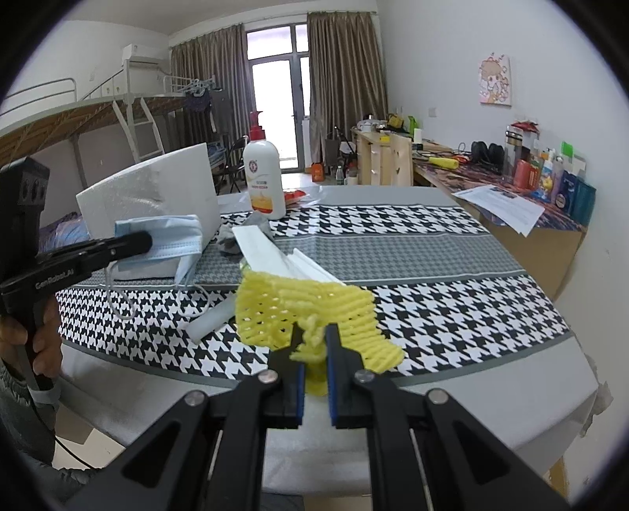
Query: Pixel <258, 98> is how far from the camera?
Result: Approximately 298 cm.
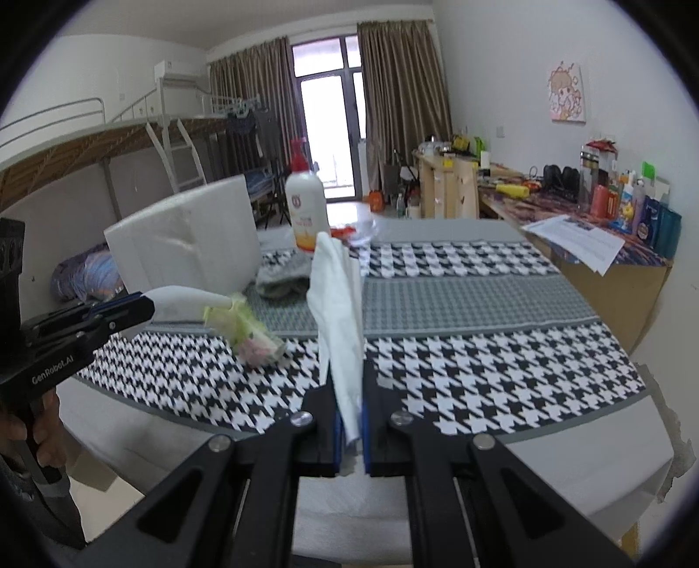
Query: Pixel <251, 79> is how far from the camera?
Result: Approximately 263 cm.
